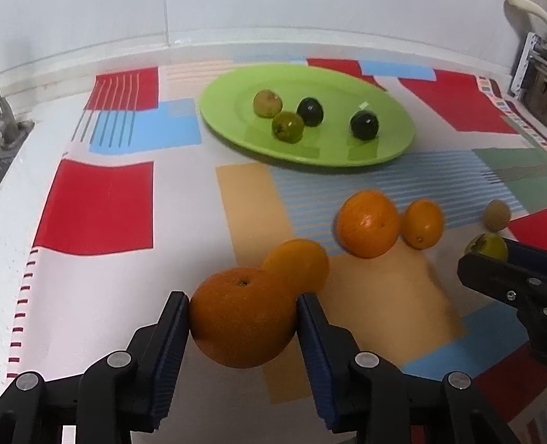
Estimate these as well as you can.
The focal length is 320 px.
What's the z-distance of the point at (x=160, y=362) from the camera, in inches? 3.0 in
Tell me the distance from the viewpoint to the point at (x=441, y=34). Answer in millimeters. 440 mm
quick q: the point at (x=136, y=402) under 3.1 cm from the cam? nope
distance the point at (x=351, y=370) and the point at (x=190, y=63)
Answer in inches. 15.9 in
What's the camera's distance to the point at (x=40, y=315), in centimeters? 13.7 cm
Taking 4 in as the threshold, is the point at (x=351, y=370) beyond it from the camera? nope
